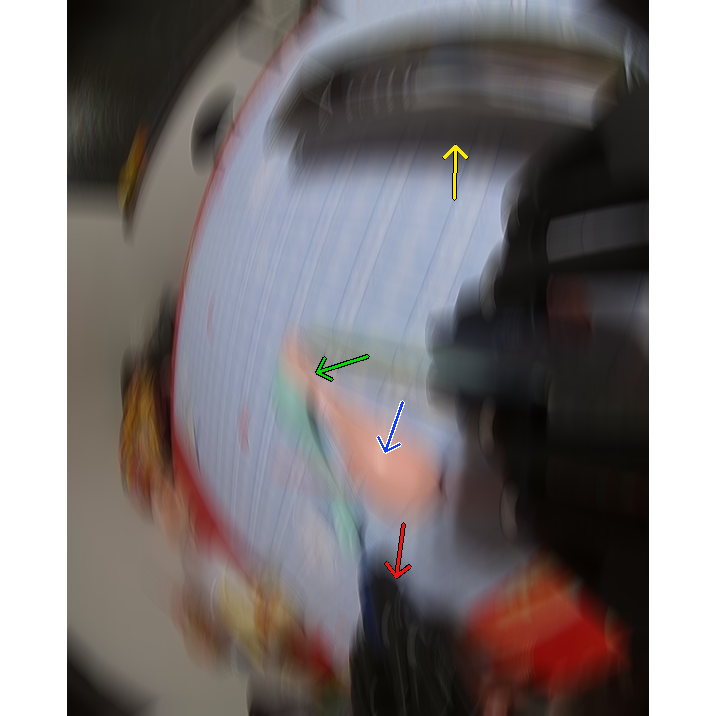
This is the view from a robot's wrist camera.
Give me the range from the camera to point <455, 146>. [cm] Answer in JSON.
{"answer_cm": 11.7}
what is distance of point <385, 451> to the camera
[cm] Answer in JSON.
{"answer_cm": 14.1}
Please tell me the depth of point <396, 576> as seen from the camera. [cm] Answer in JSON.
{"answer_cm": 14.2}
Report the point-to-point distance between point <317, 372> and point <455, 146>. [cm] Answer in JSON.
{"answer_cm": 16.4}
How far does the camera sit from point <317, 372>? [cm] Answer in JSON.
{"answer_cm": 17.0}
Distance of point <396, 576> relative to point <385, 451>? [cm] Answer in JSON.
{"answer_cm": 9.7}
